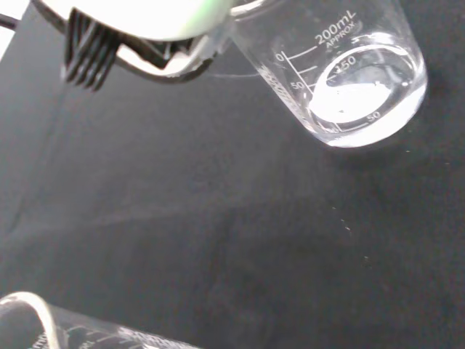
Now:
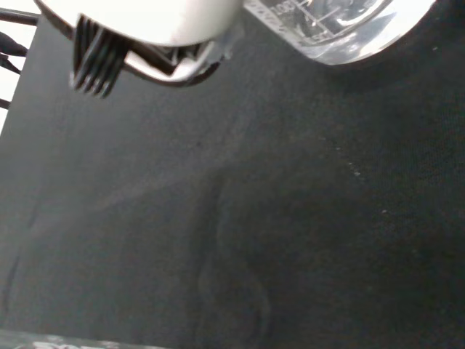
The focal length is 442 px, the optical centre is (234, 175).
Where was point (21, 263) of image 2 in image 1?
[1, 264]
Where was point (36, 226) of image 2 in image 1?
[20, 231]
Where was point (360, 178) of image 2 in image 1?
[349, 232]
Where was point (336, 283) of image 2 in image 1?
[328, 305]
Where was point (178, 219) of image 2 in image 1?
[188, 243]
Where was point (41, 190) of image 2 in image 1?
[25, 196]
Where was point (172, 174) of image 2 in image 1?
[183, 204]
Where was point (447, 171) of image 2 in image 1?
[411, 237]
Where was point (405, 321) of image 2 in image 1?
[377, 333]
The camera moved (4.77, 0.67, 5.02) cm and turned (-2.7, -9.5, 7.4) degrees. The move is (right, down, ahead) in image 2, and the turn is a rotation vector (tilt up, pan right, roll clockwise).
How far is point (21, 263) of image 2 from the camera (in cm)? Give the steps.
Match in image 1: (1, 264)
Lens distortion: small
Corrected for the turn = (1, 264) rotated by (2.7, 9.5, -7.4) degrees = (100, 260)
Shift in x = 100 - 21 = 79 px
Pixels from centre = 100 - 234 = -134 px
Depth = (focal length * move right - pixels from centre * move ahead) / shift = (442 * 4.77 - (-134) * 5.02) / 79 = (2108.34 - (-672.68)) / 79 = 2781.02 / 79 = 35.2 cm
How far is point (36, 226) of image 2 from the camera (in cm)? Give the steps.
Match in image 1: (20, 231)
Lens distortion: small
Corrected for the turn = (20, 231) rotated by (2.7, 9.5, -7.4) degrees = (112, 228)
Shift in x = 112 - 36 = 76 px
Pixels from centre = 112 - 234 = -122 px
Depth = (focal length * move right - pixels from centre * move ahead) / shift = (442 * 4.77 - (-122) * 5.02) / 76 = (2108.34 - (-612.44)) / 76 = 2720.78 / 76 = 35.8 cm
